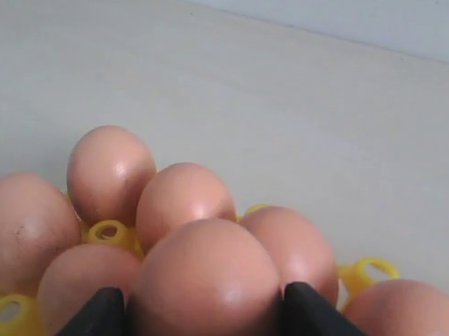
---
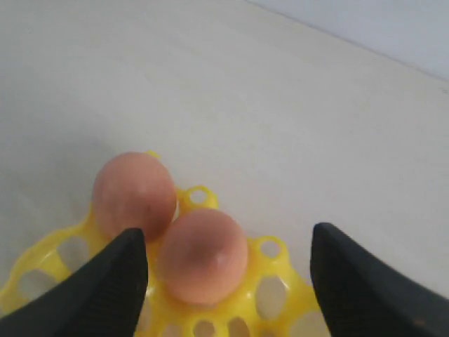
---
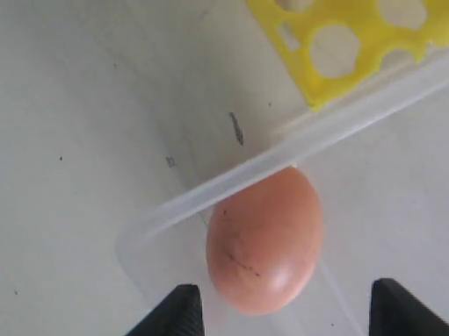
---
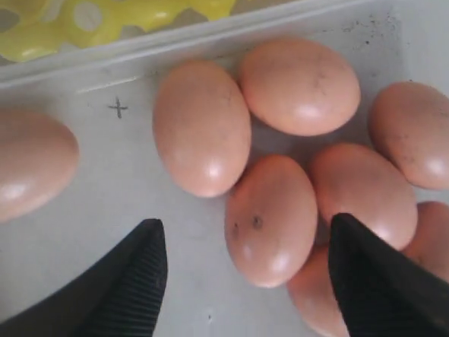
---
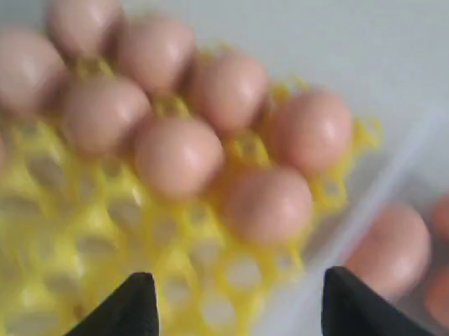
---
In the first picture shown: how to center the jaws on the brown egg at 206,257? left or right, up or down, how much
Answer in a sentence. Centering the claw on the brown egg at 206,257 means moving it 0.1 cm to the right and 2.2 cm up.
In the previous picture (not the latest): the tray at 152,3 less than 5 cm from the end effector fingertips no
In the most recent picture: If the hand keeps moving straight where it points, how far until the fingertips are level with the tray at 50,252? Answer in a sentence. The approach-axis offset between the TCP and the tray at 50,252 is 6.4 cm.
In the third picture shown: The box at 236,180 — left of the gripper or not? yes
